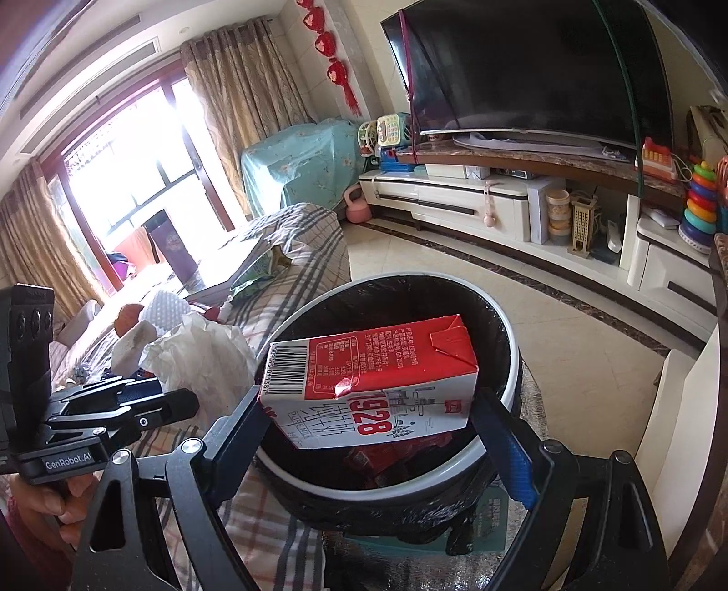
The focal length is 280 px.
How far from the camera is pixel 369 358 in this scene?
107 mm

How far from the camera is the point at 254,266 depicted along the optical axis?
391 mm

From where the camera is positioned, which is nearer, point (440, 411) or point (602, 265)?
point (440, 411)

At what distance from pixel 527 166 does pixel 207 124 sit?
2.445m

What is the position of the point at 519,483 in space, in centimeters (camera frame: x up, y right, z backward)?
(-5.2, 4.5, -6.4)

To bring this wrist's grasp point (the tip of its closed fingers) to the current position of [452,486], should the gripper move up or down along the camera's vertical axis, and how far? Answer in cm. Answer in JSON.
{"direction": "down", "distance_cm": 5.0}

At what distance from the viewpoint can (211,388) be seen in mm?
138

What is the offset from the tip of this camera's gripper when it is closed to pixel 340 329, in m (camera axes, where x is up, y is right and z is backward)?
(0.019, -0.031, -0.150)

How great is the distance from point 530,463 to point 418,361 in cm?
5.4

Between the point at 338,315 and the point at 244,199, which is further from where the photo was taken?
the point at 244,199

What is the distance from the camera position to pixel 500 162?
2.693 ft

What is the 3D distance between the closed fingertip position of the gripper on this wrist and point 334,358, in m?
0.031

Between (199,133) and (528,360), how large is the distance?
2866mm

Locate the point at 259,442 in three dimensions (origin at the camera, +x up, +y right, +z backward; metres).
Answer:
(-0.049, -0.042, -0.092)

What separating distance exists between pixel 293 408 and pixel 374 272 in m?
1.227

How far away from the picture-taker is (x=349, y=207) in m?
1.761

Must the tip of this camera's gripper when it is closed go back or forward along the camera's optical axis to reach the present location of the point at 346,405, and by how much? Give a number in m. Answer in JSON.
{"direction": "back", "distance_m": 0.029}

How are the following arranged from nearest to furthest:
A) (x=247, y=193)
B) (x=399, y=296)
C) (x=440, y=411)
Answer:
(x=440, y=411) < (x=399, y=296) < (x=247, y=193)

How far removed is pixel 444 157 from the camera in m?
1.032

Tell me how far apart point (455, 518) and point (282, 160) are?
207.8 cm

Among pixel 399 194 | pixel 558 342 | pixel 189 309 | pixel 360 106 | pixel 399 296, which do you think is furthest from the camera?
pixel 360 106

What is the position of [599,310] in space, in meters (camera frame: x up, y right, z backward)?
(0.007, 0.756, -0.691)

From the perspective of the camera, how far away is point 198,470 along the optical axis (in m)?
0.061

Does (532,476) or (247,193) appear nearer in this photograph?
(532,476)

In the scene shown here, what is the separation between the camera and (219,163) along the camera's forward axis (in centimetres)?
200.2

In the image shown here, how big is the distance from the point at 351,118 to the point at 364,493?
219.4 centimetres

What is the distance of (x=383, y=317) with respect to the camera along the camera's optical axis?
0.933ft
